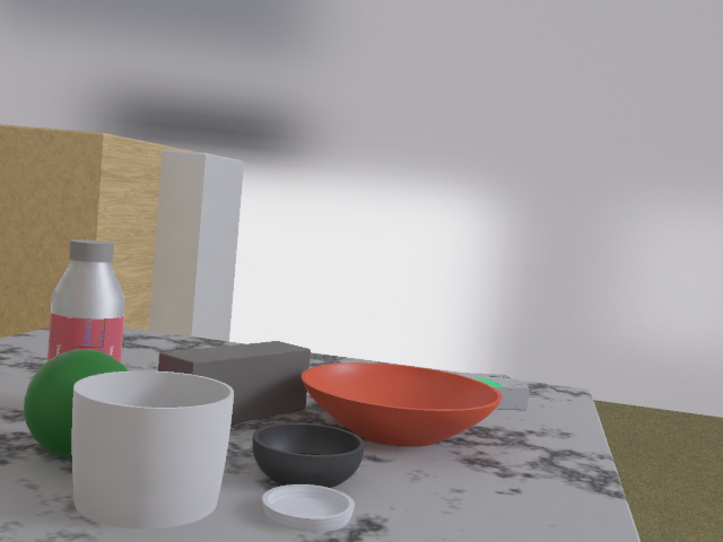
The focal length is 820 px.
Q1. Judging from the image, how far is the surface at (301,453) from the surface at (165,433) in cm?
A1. 15.0

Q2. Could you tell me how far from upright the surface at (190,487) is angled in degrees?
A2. 5

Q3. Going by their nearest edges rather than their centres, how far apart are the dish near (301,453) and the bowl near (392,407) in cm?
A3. 2.4

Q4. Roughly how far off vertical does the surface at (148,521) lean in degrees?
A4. 8

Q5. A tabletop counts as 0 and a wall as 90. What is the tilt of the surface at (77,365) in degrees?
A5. 32

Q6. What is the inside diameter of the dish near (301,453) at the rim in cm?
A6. 6.4

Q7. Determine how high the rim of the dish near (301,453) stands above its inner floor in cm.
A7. 1.8

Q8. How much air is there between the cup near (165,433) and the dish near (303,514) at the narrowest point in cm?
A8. 2.4

